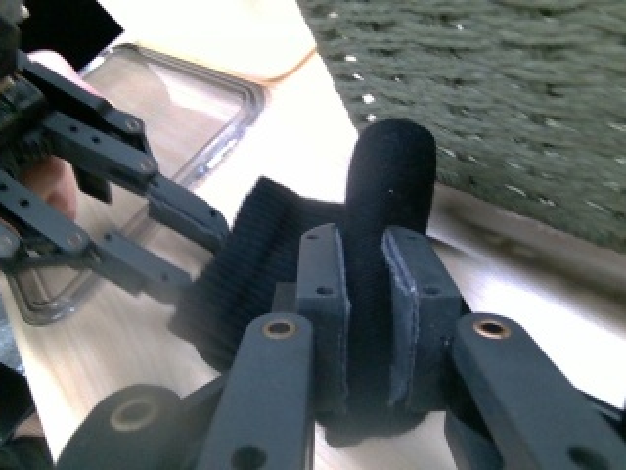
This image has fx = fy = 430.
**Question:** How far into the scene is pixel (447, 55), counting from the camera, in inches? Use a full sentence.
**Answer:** In camera coordinates, pixel (447, 55) has a depth of 4.9 in.

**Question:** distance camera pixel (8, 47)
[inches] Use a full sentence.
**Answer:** The z-distance from the camera to pixel (8, 47) is 6.5 in.

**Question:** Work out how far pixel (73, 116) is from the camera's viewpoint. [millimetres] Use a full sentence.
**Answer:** From the viewpoint of this photo, pixel (73, 116) is 194 mm away.

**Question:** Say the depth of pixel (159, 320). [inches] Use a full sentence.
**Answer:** Looking through the camera, pixel (159, 320) is about 8.2 in away.

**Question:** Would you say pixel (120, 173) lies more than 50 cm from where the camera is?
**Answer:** No

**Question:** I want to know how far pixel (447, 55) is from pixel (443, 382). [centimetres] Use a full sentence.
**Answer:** Between pixel (447, 55) and pixel (443, 382), the distance is 9.4 cm.

